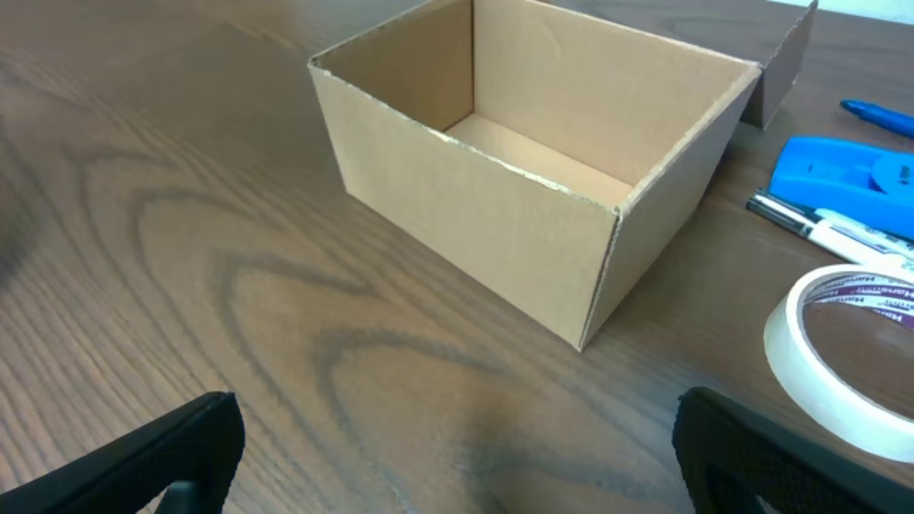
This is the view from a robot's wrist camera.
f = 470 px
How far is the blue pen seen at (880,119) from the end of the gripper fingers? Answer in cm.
approximately 42.1 centimeters
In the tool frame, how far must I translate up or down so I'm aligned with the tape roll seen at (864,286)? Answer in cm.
4.2 centimeters down
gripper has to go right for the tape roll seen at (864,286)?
yes
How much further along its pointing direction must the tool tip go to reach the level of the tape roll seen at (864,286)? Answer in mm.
approximately 138 millimeters
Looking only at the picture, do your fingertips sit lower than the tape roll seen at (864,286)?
yes
